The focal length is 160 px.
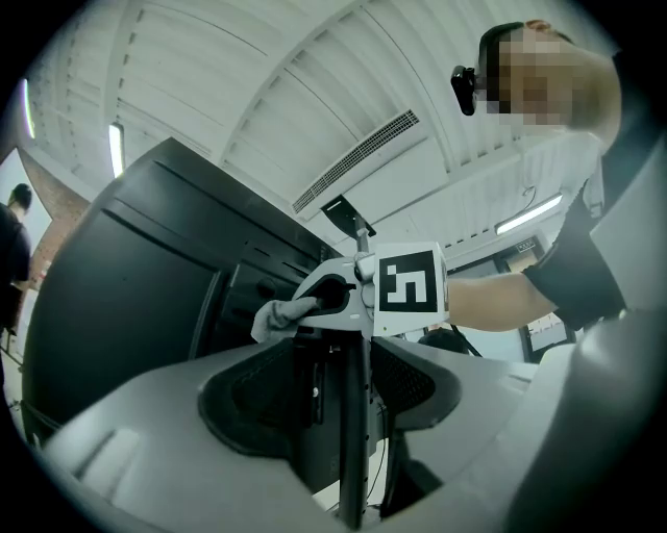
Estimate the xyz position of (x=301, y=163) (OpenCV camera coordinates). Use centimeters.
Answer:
(-31.3, -100.7, 139.6)

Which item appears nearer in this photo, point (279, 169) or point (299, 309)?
point (299, 309)

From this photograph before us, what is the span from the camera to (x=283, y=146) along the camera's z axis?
1.231m

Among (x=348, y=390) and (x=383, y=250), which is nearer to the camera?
(x=383, y=250)

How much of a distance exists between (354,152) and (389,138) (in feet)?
0.948

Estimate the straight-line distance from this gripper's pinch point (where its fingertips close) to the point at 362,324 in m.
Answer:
0.068

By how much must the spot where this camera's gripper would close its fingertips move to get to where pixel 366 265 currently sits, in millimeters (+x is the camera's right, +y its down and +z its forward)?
(26, -52, 49)

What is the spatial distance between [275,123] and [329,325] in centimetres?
164.4

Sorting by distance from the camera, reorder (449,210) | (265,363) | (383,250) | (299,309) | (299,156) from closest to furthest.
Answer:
(265,363) < (383,250) < (299,309) < (299,156) < (449,210)

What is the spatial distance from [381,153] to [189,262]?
1367 millimetres

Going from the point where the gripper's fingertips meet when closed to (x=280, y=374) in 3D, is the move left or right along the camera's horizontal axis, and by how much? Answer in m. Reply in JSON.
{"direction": "left", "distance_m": 0.039}

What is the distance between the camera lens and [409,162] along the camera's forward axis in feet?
3.600

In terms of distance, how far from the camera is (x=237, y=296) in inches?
6.89

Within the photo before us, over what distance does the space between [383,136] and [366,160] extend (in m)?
0.226

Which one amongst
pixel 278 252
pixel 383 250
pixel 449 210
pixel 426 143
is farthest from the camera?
pixel 449 210

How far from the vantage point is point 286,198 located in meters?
1.755

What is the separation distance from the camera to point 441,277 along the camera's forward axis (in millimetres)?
110

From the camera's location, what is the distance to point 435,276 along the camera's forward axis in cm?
11.3

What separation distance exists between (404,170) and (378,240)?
1.423 m

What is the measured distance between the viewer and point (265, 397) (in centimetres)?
6.3

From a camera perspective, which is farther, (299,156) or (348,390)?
(299,156)

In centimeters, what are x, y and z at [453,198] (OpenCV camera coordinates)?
(156.4, -86.2, 165.4)

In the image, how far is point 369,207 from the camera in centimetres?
153.3

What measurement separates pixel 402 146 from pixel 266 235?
1.282m

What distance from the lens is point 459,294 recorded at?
15.7 cm

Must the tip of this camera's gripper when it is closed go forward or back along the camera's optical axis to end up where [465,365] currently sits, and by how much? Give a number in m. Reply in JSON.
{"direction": "back", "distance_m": 0.067}

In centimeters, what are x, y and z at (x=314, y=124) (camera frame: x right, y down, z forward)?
(-16.1, -120.2, 107.4)
